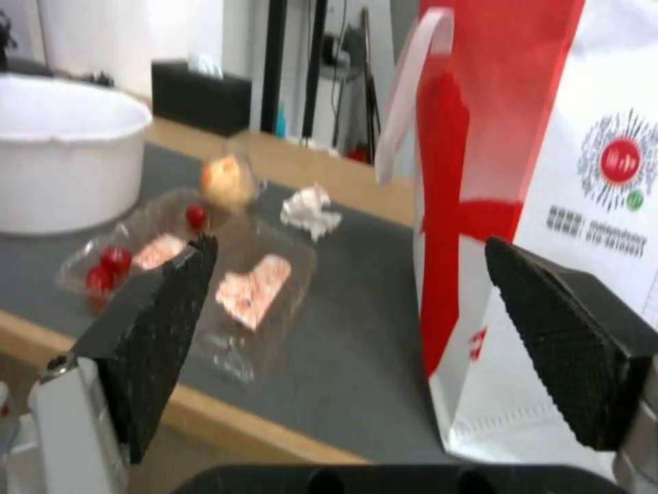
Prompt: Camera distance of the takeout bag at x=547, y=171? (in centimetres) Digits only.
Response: 20.1

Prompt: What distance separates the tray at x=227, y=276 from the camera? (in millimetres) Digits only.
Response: 387

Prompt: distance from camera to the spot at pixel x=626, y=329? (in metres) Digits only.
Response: 0.076

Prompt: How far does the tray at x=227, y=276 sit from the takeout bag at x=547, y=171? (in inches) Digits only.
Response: 12.5

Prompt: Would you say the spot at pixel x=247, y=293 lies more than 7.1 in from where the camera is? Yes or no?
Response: Yes.

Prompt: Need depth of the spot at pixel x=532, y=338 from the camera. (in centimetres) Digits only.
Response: 10.1

